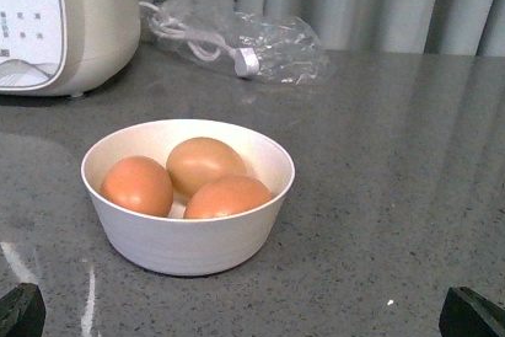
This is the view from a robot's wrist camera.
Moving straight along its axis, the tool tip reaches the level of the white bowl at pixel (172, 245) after 4.7 inches.
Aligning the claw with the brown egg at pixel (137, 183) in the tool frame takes 1.6 inches left and 2.5 inches down.
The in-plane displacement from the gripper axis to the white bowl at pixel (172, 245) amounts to 0.7 inches left and 3.0 inches down.
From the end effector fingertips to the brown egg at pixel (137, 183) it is 6.9 inches.
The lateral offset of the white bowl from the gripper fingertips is 0.7 inches left.
